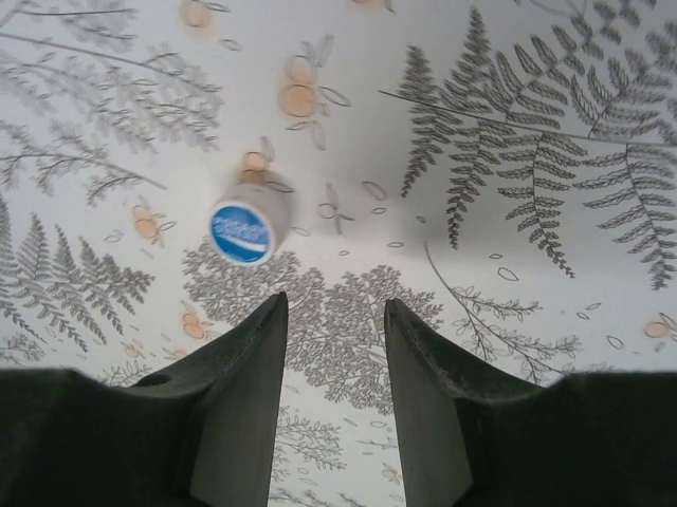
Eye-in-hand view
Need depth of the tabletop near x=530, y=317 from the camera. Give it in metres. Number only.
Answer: 0.164
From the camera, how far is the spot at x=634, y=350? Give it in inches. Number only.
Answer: 6.4
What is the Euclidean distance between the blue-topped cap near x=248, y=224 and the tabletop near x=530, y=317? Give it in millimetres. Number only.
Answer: 116
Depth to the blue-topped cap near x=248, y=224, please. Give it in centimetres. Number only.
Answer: 15.5
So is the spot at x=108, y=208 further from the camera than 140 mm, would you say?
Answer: yep
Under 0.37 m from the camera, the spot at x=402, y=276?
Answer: yep
